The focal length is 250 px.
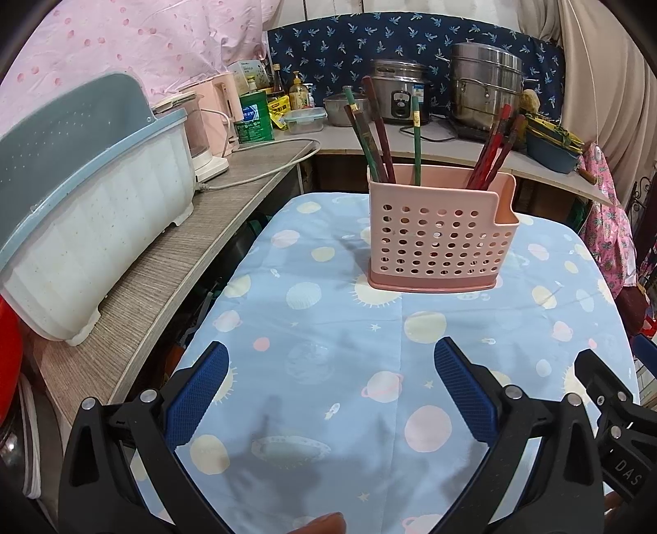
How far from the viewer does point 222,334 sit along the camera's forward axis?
292mm

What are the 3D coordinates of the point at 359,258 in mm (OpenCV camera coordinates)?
(43, -11, 368)

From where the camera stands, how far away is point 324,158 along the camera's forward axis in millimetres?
779

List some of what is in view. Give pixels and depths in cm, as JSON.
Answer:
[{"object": "cloth", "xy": [329, 329], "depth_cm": 28.7}, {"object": "chopsticks", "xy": [367, 135], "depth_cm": 20.2}, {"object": "holder", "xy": [442, 236], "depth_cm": 25.4}, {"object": "red group", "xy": [493, 150], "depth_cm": 21.4}]

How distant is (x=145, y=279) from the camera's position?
286mm

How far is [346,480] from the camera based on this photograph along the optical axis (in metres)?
0.17

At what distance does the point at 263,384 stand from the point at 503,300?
319 mm

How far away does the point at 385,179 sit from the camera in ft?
0.75

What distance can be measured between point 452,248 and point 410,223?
60 millimetres

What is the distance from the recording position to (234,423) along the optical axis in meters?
0.21

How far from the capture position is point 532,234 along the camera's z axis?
36.9 cm

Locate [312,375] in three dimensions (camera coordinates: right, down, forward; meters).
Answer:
(-0.017, 0.114, 0.247)

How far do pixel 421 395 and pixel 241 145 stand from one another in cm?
78.8

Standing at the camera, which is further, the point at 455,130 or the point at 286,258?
the point at 455,130

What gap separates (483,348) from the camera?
0.784 ft

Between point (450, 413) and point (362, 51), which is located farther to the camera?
point (362, 51)

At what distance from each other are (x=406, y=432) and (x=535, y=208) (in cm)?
89.0

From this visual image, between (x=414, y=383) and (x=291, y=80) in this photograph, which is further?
(x=291, y=80)
